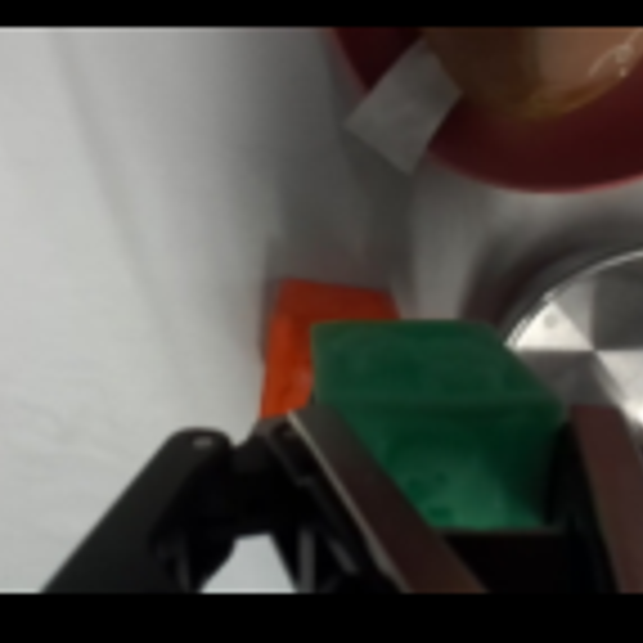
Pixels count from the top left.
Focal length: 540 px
point column 182, row 276 depth estimate (meters)	0.266
camera-nearest of the green cube at column 429, row 420 and point column 532, row 231	green cube at column 429, row 420
nearest pick (point column 114, row 231, point column 317, row 433)	point column 317, row 433
measured distance point column 317, row 433 to the green cube at column 429, row 420 (meters)	0.028
measured distance point column 308, row 294 to point column 114, row 231 (meters)	0.099
nearer the camera, point column 110, row 231 or point column 622, row 478	point column 622, row 478
distance between point column 110, row 231 and point column 622, row 478 (meters)	0.236
